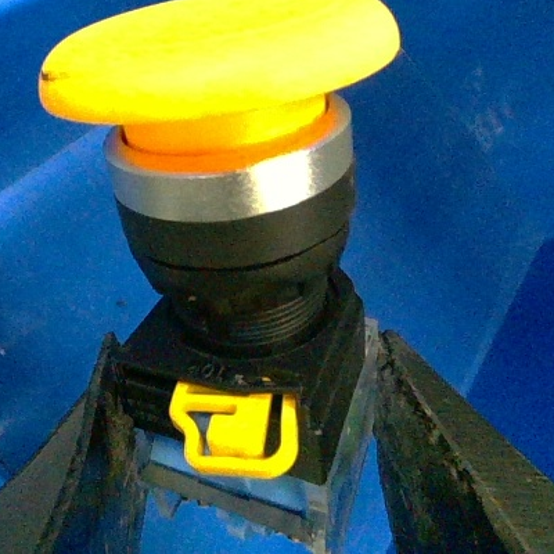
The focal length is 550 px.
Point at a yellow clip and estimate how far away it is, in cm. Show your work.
Location: (238, 423)
Edge pixels: (174, 425), (296, 440)
Apparent size = √((296 - 174)² + (440 - 425)²) = 123 px
Real size ≈ 1.7 cm
Distance = focal length · real size / apparent size = 550 · 1.7 / 123 = 7.6 cm
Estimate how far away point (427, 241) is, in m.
0.43
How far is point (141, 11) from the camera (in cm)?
8.3
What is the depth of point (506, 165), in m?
0.47
